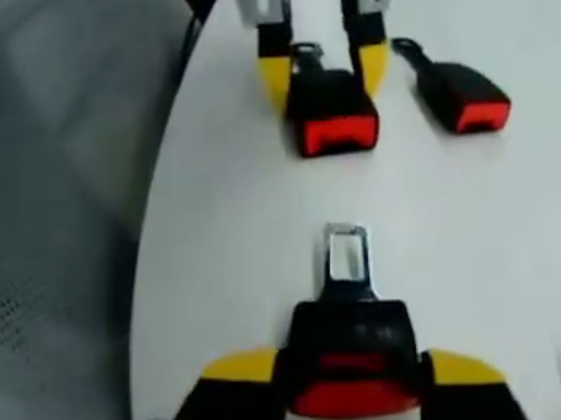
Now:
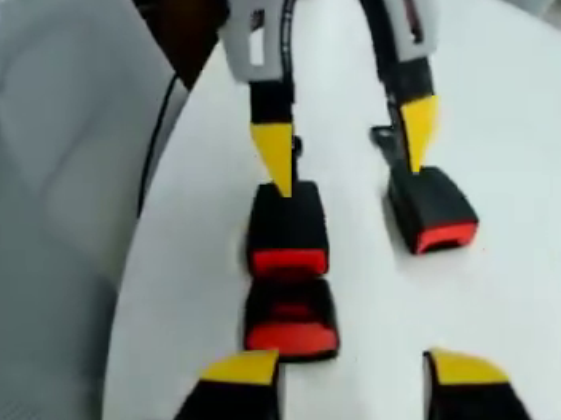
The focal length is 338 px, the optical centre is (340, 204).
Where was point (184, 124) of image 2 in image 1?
[201, 47]
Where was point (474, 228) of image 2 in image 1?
[507, 110]
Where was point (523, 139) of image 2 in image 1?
[532, 58]
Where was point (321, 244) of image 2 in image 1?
[371, 113]
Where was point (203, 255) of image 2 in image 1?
[239, 144]
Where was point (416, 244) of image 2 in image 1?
[456, 124]
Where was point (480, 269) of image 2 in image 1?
[516, 152]
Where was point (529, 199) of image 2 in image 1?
[547, 103]
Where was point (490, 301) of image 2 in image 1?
[531, 178]
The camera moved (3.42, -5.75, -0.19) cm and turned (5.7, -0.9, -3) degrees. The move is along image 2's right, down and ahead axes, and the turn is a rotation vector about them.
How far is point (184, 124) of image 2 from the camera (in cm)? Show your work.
Match in image 1: (201, 47)
Lens distortion: too large to triangulate
Depth ≈ 33.0 cm
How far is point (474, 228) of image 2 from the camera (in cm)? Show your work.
Match in image 1: (507, 110)
Lens distortion: too large to triangulate
Depth ≈ 22.4 cm
